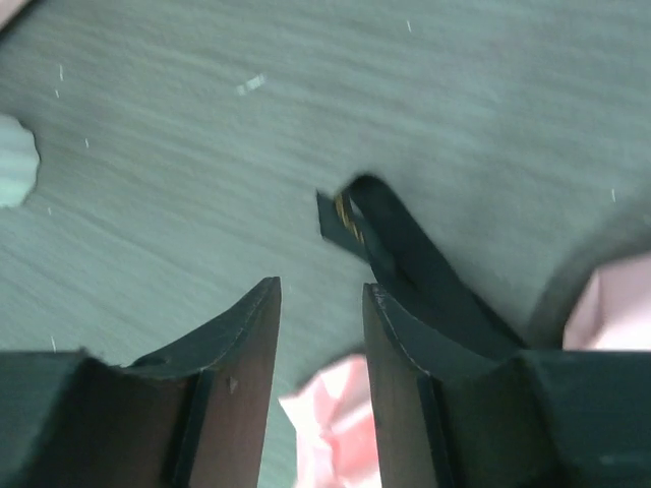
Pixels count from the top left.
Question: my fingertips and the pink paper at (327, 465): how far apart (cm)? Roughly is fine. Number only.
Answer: 11

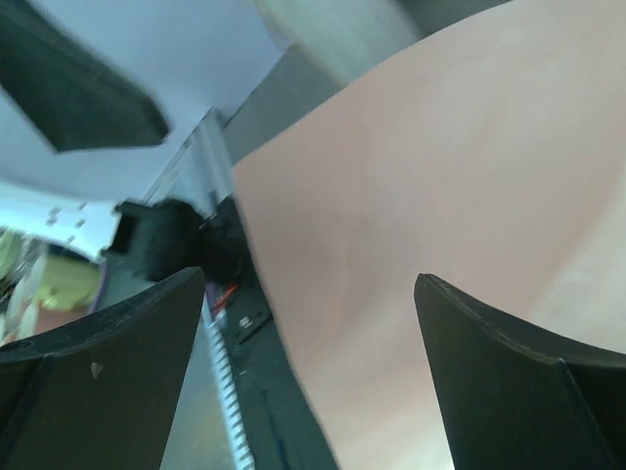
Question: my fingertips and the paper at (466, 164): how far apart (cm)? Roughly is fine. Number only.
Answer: 22

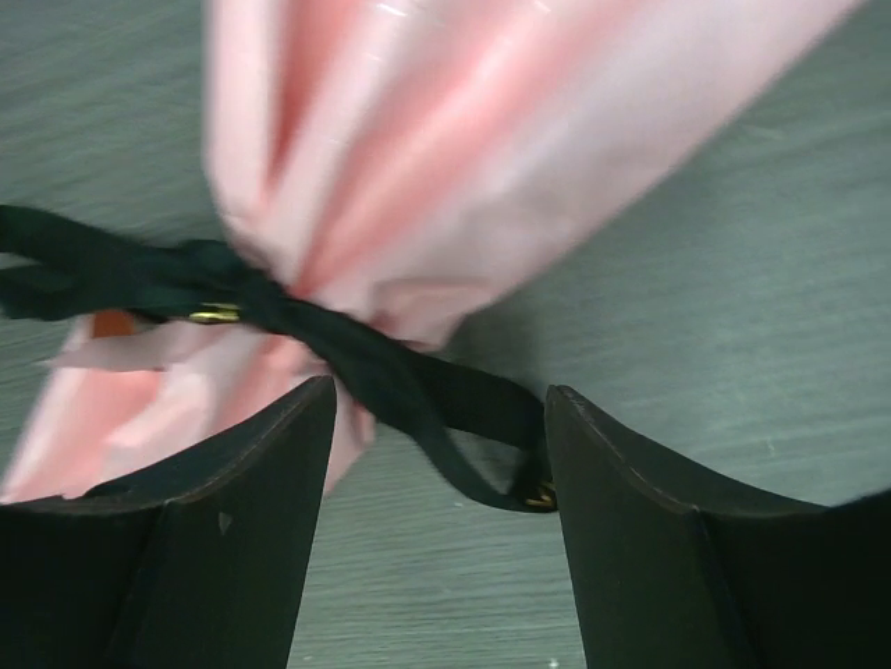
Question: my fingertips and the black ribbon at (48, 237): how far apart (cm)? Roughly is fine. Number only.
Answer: 21

